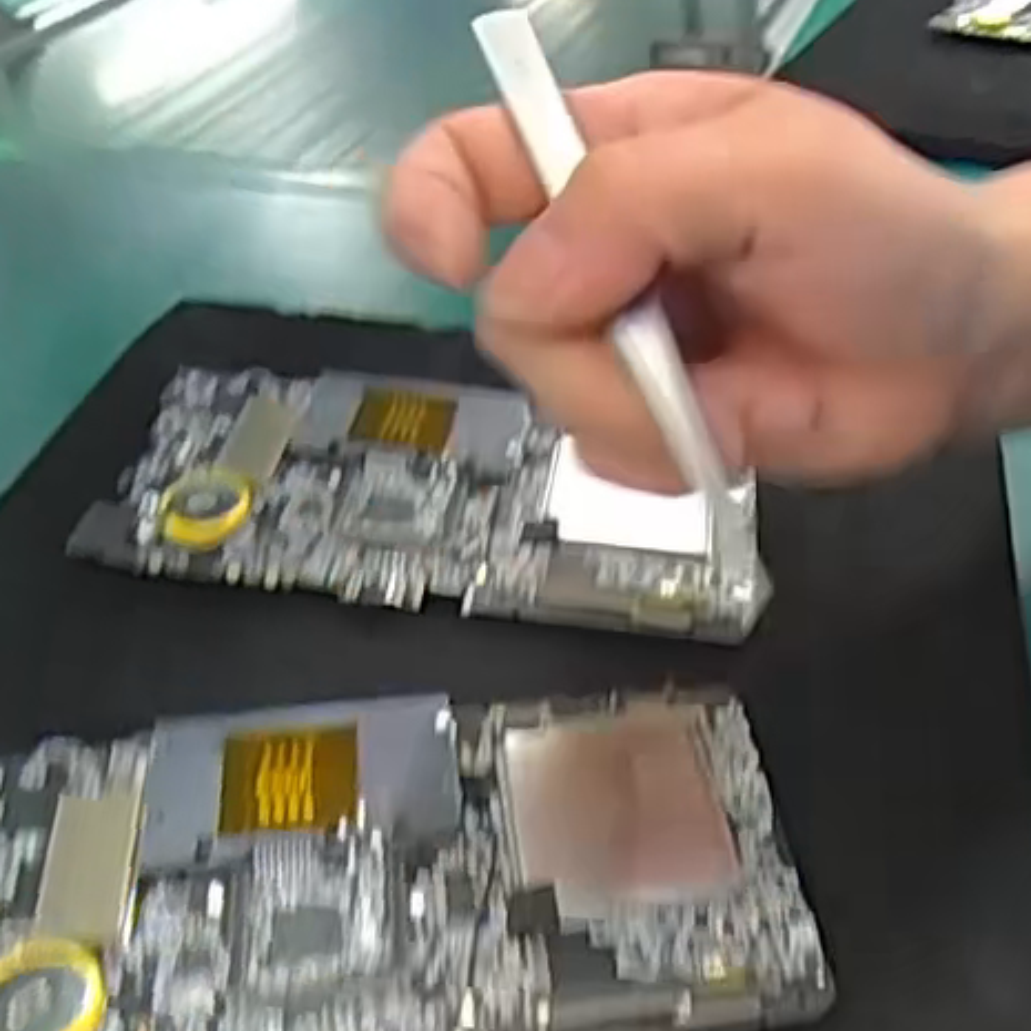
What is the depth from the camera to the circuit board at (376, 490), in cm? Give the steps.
Opposite edges: (83, 512), (771, 588)
True size across the line of sight ≈ 17.0 cm
Size in the image = √((771 − 83)² + (588 − 512)²) = 692 px
Focal length ≈ 1270 px
Distance from the camera = focal length × true size / size in the image = 1270 × 17.0 / 692 = 31.2 cm
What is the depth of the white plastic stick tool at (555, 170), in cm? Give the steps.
Opposite edges: (493, 11), (713, 500)
True size across the line of sight ≈ 9.6 cm
Size in the image = √((713 − 493)² + (500 − 11)²) = 536 px
Distance from the camera = focal length × true size / size in the image = 1270 × 9.6 / 536 = 22.7 cm
